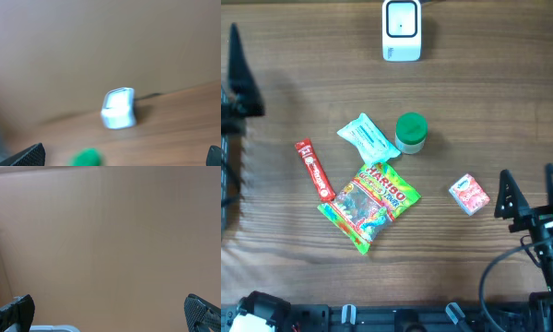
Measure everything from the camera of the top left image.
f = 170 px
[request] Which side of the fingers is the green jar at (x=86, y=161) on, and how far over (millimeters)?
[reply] Estimate: 75 millimeters left.
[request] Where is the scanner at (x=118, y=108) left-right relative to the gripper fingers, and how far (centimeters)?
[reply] I'd say 2.5 centimeters left.
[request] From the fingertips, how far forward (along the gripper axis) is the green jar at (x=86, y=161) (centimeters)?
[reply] The green jar at (x=86, y=161): 15.6 centimeters.
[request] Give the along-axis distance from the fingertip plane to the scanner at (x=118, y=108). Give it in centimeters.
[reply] I'd say 38.6 centimeters.
